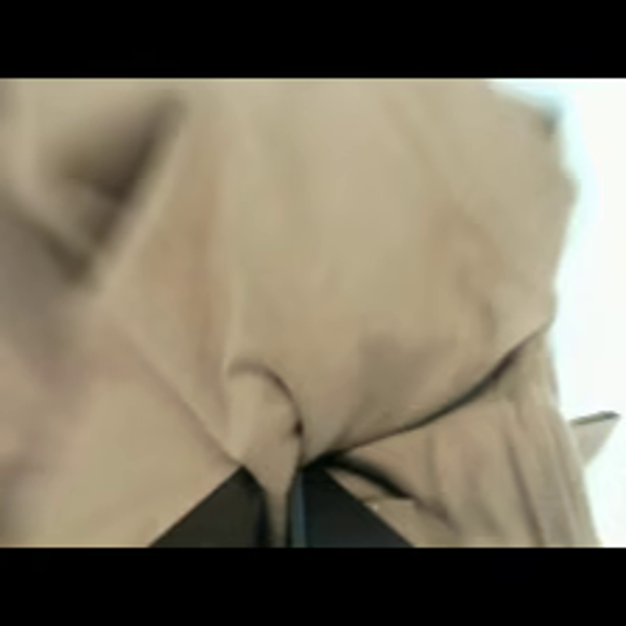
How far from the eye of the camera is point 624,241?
0.700 ft

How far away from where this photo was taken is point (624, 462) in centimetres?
21.8

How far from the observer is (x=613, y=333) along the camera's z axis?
21.7 centimetres

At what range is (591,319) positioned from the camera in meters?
0.219

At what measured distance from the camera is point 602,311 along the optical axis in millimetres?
218

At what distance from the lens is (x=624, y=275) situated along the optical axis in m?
0.215
